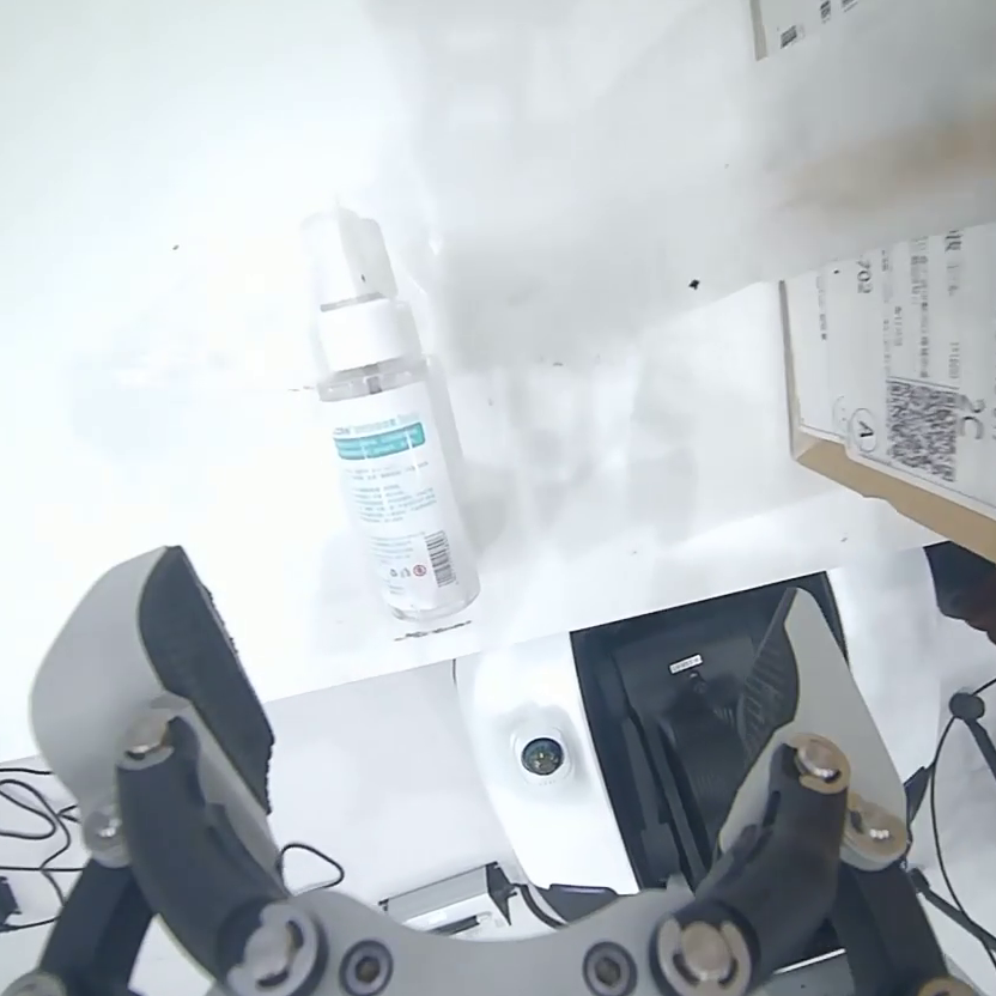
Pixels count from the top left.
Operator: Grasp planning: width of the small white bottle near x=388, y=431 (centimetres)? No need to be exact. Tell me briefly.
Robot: Width-wise, the small white bottle near x=388, y=431 comes in at 4 centimetres.
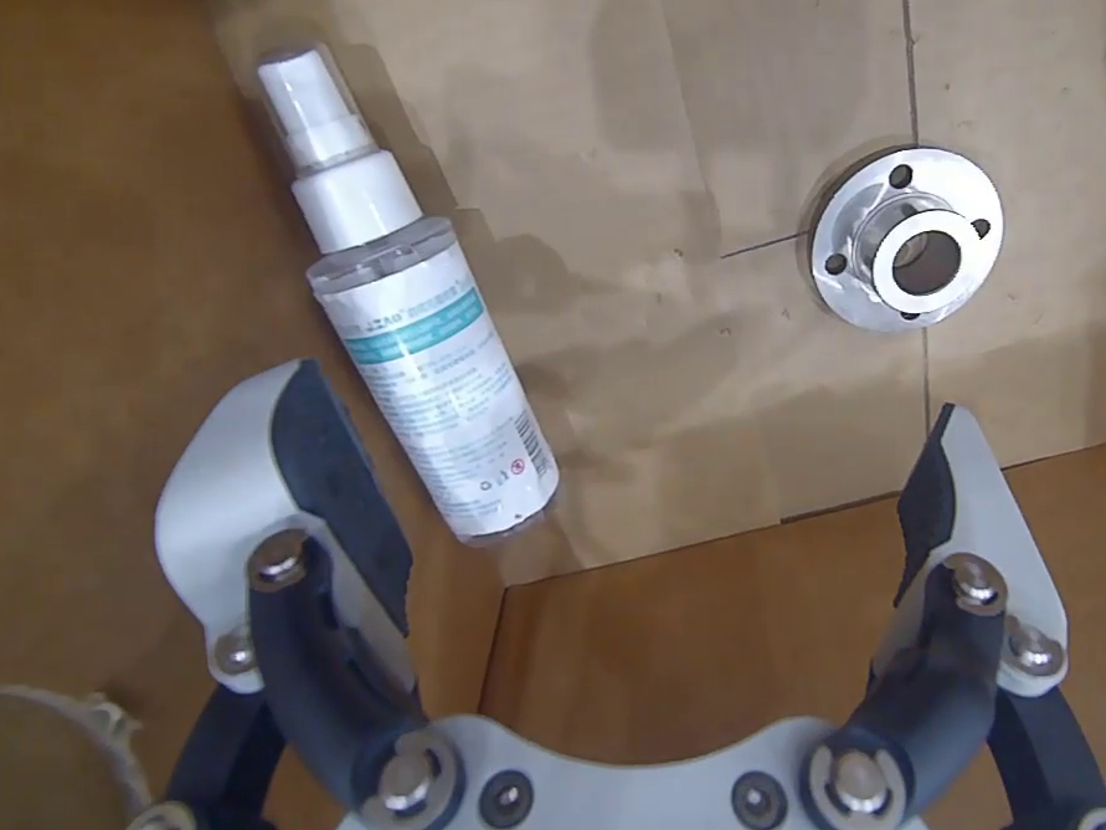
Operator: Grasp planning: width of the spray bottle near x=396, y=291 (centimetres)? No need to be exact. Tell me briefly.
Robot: Width-wise, the spray bottle near x=396, y=291 comes in at 4 centimetres.
